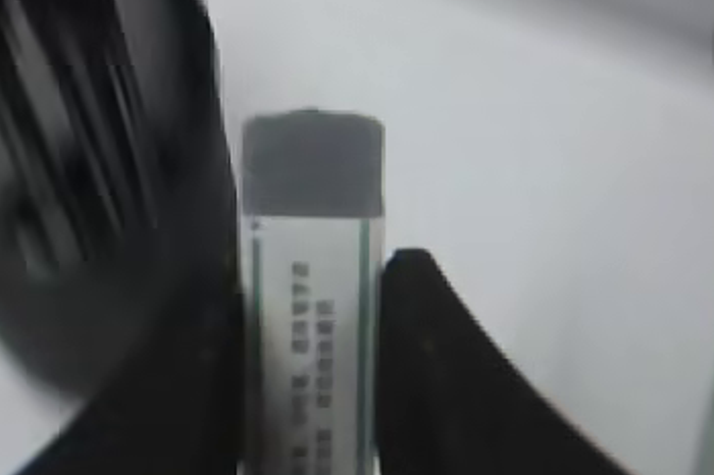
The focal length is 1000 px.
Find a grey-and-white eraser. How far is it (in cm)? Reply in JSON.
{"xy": [313, 345], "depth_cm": 10.6}
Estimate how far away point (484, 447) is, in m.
0.08
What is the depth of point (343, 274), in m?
0.10
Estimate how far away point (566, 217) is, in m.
0.28
